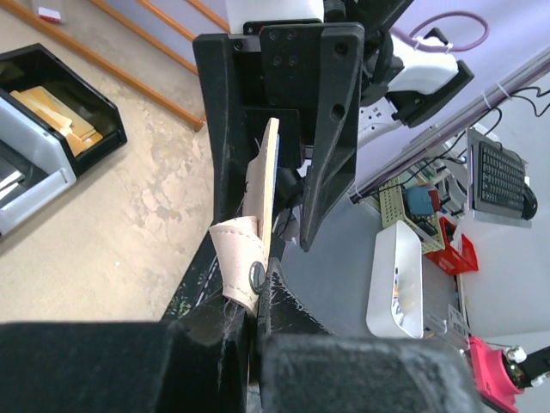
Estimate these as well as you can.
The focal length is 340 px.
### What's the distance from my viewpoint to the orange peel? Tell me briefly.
This photo doesn't show any orange peel.

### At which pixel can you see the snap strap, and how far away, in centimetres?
(241, 256), 11.1 cm

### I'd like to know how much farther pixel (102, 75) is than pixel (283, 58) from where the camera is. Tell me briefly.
Depth difference is 44.7 cm.

